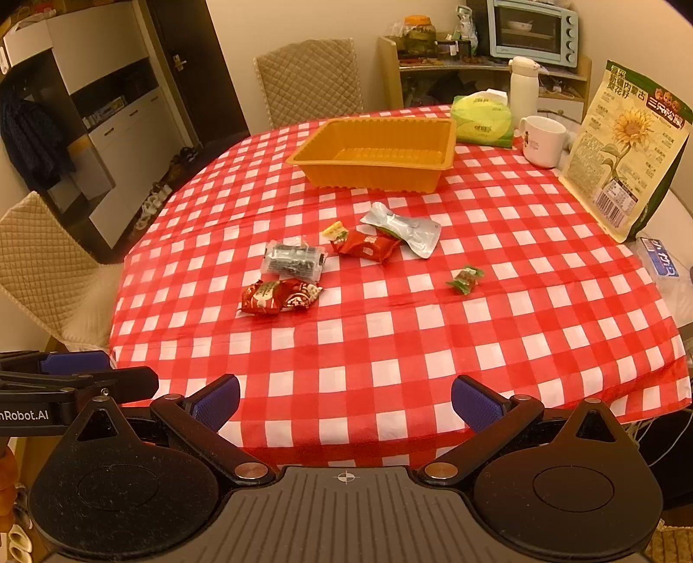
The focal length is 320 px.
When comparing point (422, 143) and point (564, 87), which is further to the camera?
point (564, 87)

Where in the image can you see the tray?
(377,156)

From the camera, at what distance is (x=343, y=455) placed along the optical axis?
0.958 ft

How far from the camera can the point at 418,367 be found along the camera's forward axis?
1.029 ft

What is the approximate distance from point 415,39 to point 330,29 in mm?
401

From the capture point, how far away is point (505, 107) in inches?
20.05

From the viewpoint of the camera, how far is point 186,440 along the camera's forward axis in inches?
2.56

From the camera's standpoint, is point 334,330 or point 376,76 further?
point 376,76

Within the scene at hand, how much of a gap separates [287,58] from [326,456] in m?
1.415

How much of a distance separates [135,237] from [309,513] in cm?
257.2

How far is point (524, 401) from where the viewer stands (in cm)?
8.4

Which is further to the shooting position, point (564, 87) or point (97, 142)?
point (97, 142)

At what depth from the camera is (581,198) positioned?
427 mm

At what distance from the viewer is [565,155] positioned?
524mm

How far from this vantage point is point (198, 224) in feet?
1.843

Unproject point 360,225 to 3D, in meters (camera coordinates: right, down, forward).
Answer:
(0.020, -0.108, 0.464)

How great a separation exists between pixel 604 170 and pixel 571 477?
534 millimetres

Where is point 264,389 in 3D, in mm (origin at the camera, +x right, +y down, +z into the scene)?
(-87, 96, 327)
